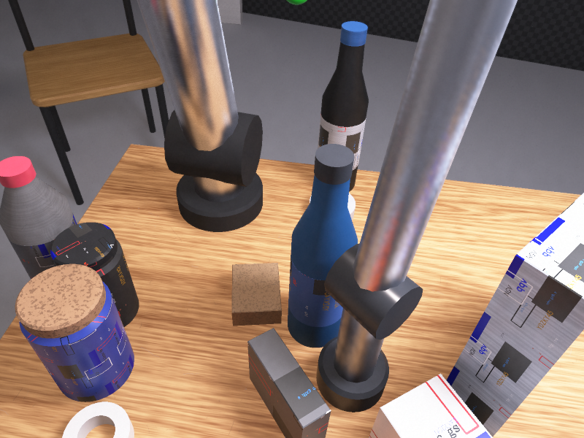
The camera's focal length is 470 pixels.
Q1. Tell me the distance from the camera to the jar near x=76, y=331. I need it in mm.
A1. About 376 millimeters.

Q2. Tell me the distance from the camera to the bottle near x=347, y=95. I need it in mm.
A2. About 575 millimeters.

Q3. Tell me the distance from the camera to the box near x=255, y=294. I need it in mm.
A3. About 515 millimeters.

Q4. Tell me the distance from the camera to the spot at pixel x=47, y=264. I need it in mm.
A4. About 470 millimeters.

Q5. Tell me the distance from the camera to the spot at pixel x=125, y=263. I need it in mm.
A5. About 473 millimeters.

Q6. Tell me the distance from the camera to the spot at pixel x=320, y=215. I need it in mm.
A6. About 386 millimeters.

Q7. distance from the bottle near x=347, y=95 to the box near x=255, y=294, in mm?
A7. About 264 millimeters.

